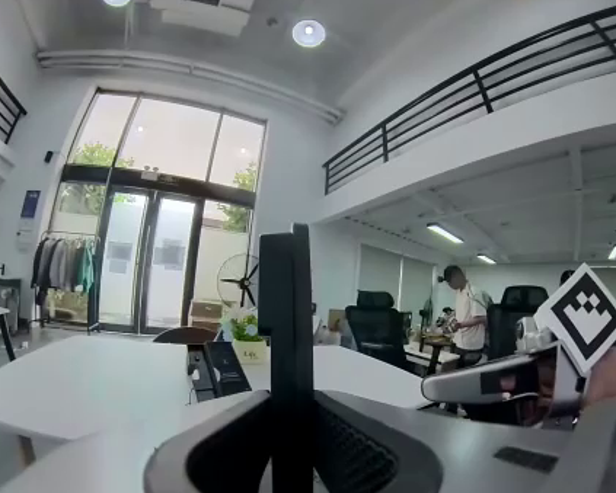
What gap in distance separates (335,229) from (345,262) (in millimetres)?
708

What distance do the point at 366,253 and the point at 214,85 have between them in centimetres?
468.5

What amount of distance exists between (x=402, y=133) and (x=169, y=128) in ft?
12.910

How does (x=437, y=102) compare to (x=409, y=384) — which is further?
(x=437, y=102)

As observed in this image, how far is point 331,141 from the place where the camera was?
4.701 metres

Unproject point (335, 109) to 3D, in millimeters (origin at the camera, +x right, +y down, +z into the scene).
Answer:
(611, -2894, 4383)

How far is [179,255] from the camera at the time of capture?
3.289 m

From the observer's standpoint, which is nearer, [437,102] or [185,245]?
[437,102]

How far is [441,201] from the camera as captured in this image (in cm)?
309.9

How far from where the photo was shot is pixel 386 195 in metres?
2.907

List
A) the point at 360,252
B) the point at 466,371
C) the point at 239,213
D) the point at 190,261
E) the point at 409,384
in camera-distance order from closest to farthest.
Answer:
the point at 466,371
the point at 409,384
the point at 190,261
the point at 239,213
the point at 360,252

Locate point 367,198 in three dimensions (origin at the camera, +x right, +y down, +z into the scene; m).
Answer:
(0.845, -0.691, 3.111)

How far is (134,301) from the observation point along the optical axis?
9.118 ft

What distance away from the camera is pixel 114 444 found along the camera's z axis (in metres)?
0.166

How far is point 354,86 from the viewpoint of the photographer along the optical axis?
4.120m

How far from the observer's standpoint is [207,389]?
365 millimetres

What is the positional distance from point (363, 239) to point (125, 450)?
484.1cm

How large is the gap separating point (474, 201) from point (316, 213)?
264.1 cm

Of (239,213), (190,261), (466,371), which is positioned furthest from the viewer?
(239,213)

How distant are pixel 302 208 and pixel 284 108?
2267 millimetres

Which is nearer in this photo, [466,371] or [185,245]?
[466,371]

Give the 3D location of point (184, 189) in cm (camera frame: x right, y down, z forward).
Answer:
(-209.2, -103.5, 344.6)

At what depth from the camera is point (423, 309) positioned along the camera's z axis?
216.04 inches
